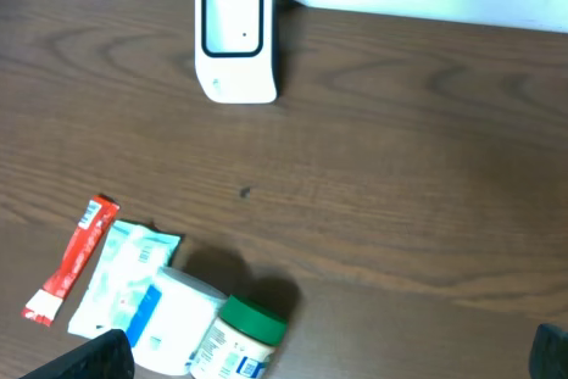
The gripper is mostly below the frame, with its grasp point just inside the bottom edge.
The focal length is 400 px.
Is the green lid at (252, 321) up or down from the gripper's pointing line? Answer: Down.
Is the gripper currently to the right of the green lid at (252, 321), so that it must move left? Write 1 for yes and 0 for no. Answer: 1
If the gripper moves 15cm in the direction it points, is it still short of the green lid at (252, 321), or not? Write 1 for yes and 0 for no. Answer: 1
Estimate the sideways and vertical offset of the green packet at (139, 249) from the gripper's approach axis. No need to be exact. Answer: Left: 21cm, down: 14cm.
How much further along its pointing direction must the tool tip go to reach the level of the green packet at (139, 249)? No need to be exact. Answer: ~31cm.
